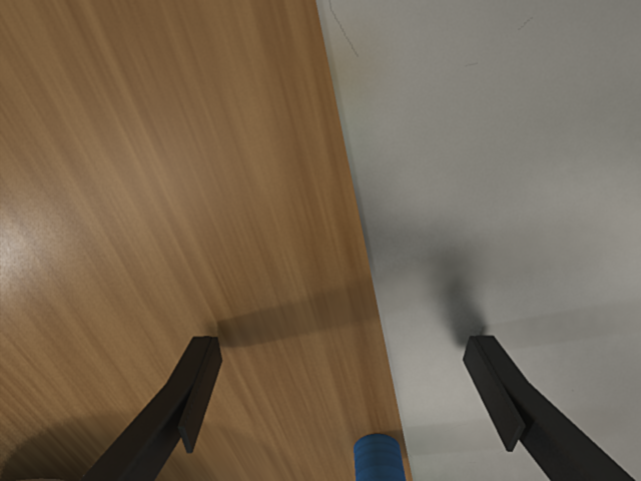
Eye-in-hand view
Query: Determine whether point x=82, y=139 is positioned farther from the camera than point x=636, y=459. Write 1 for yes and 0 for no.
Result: 0
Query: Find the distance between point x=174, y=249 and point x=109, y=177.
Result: 3.2 centimeters
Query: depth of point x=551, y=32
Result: 9.0 centimeters
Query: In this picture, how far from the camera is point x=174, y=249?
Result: 12.3 centimeters
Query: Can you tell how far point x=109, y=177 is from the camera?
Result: 11.1 centimeters
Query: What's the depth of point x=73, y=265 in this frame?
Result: 12.8 centimeters
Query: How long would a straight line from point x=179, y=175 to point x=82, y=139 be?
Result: 3.2 centimeters
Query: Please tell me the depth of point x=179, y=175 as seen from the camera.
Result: 11.0 centimeters
